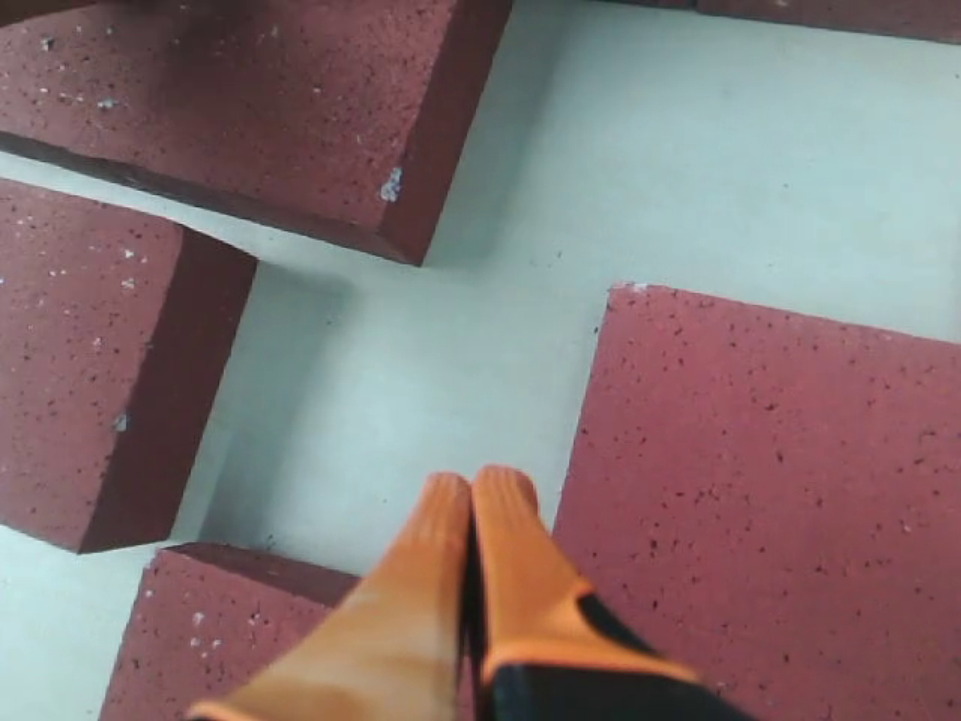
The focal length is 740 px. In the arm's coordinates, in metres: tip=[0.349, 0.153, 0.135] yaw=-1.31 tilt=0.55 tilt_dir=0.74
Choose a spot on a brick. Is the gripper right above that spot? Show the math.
Brick: at (125, 301)
Where the gripper would land: (566, 482)
Gap right in the picture ≈ -0.159 m
Gap up in the picture ≈ 0.058 m
Picture right, in the arm's axes = (cos(yaw), sin(yaw)) = (cos(-1.31), sin(-1.31)) = (0.258, -0.966)
Picture up, in the arm's axes = (-sin(yaw), cos(yaw)) = (0.966, 0.258)
Move = gap right × picture right + gap up × picture up = -0.159 × (0.258, -0.966) + 0.058 × (0.966, 0.258) = (0.015, 0.169) m
New position = tip + move = (0.349, 0.153) + (0.015, 0.169) = (0.364, 0.322) m
Distance to move = √(0.015² + 0.169²) = 0.170 m
Lined up (within 0.02 m)? 0.170 ≥ 0.02, so no
